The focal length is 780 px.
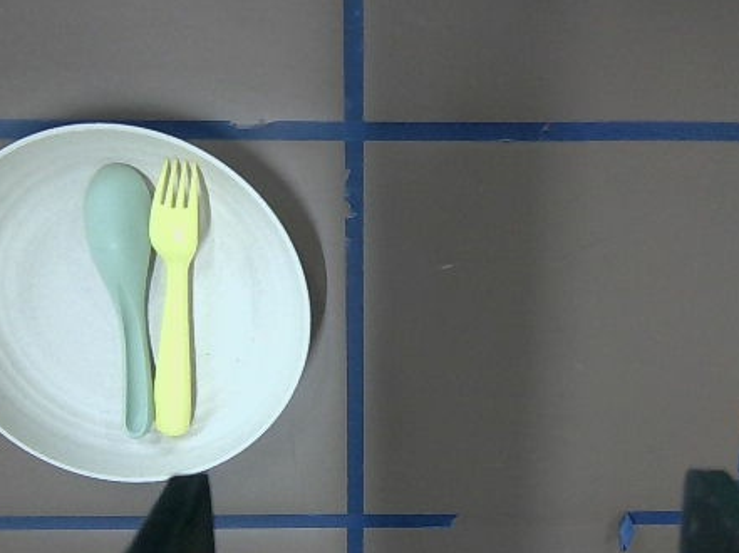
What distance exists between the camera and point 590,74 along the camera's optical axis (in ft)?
1.319

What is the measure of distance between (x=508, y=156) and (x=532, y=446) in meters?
0.174

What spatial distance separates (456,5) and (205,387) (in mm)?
251

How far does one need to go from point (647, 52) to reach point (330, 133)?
0.167m

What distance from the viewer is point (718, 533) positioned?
12.5 cm

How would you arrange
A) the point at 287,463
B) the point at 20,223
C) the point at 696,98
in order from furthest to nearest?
1. the point at 287,463
2. the point at 20,223
3. the point at 696,98

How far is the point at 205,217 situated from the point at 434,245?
0.412 feet

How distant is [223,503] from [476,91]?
11.38 inches

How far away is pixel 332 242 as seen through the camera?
43.4 centimetres

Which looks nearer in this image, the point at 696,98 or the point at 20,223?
the point at 696,98

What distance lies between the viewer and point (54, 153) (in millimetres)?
419

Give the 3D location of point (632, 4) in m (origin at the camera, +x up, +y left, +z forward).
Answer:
(0.136, -0.131, 0.392)

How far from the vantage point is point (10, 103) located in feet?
1.374

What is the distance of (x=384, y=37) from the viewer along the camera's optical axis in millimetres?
401

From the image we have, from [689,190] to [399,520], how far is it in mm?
259

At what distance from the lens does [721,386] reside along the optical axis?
1.474 feet

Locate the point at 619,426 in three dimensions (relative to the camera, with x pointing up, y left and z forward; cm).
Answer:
(-8.9, -14.8, 45.9)

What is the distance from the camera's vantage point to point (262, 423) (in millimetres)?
437

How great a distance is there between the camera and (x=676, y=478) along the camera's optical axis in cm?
46.8

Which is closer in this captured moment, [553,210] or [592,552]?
[553,210]

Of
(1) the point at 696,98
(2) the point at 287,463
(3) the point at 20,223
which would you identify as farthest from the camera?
(2) the point at 287,463

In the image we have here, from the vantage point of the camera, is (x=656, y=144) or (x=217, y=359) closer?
(x=656, y=144)

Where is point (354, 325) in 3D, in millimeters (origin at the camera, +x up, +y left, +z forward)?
(-28, 9, 447)
